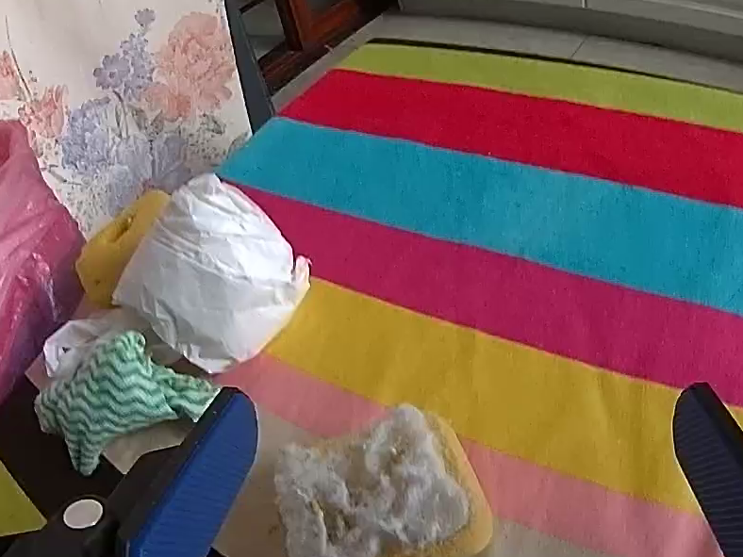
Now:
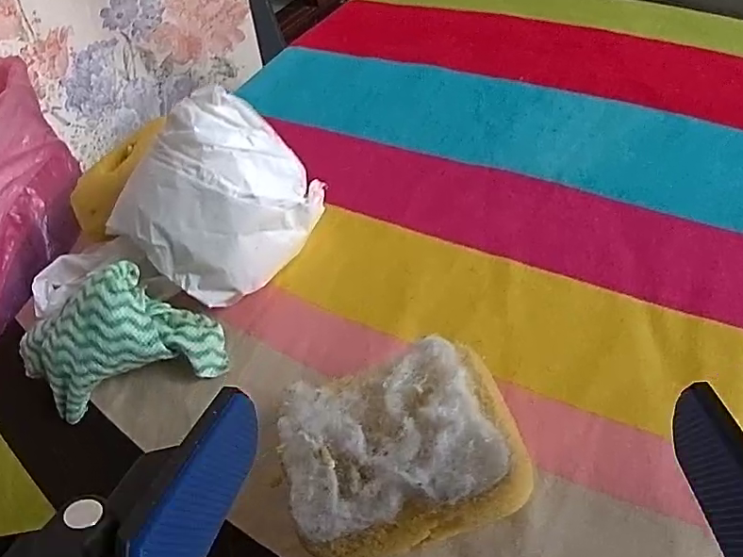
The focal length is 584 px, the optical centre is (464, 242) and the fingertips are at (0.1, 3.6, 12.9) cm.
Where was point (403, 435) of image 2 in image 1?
[380, 489]
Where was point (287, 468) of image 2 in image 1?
[282, 517]
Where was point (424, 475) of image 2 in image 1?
[398, 523]
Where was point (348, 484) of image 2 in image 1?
[335, 531]
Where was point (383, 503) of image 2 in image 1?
[364, 547]
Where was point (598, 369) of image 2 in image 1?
[552, 430]
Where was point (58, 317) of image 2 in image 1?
[72, 380]
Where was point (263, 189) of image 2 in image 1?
[255, 271]
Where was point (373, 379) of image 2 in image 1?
[355, 442]
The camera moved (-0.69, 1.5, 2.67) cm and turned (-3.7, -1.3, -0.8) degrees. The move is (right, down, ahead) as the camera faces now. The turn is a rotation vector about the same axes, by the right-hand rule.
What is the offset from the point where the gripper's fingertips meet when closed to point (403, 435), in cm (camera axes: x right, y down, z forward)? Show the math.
In image 1: (380, 489)
Lens distortion: too large to triangulate
Estimated depth ≈ 14.2 cm
Right of the camera ≈ -1.6 cm
Down from the camera ≈ 4.9 cm
Offset = (right, down, depth) - fingertips = (-1.6, 4.9, 14.2) - (0.1, 3.6, 12.9) = (-1.7, 1.3, 1.3) cm
Between the fingers? maybe
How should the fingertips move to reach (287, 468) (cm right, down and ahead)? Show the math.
In image 1: (282, 517)
Lens distortion: too large to triangulate
Estimated depth ≈ 14.3 cm
Right of the camera ≈ -4.8 cm
Down from the camera ≈ 6.1 cm
Offset = (right, down, depth) - fingertips = (-4.8, 6.1, 14.3) - (0.1, 3.6, 12.9) = (-4.9, 2.5, 1.4) cm
Between the fingers? no
